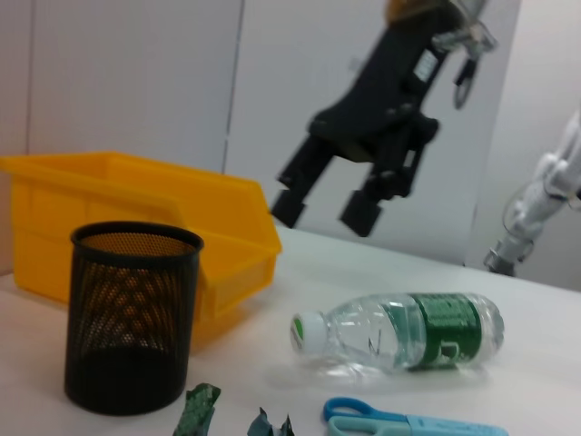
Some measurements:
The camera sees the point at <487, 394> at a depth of 0.425 m.
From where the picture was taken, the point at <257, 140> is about 0.878 m away.
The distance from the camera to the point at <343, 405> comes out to 0.373 m.
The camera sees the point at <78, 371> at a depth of 0.335 m.
